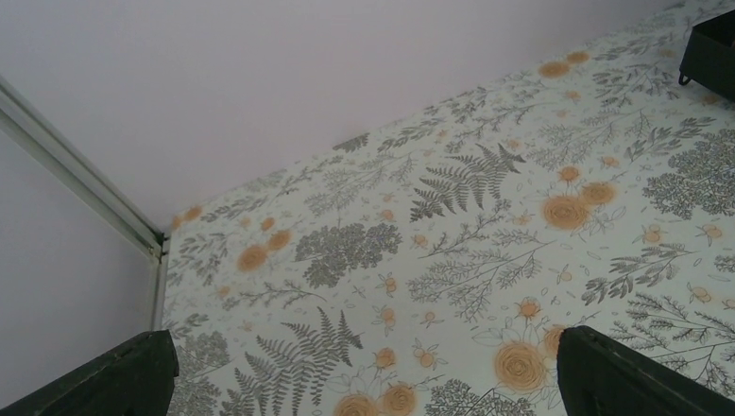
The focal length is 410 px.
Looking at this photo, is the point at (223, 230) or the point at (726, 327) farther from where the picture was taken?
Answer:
point at (223, 230)
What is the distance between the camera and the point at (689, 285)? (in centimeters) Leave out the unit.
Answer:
34.9
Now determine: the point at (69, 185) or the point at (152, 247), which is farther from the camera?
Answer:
point at (152, 247)
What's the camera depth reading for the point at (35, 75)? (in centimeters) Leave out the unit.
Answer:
44.1
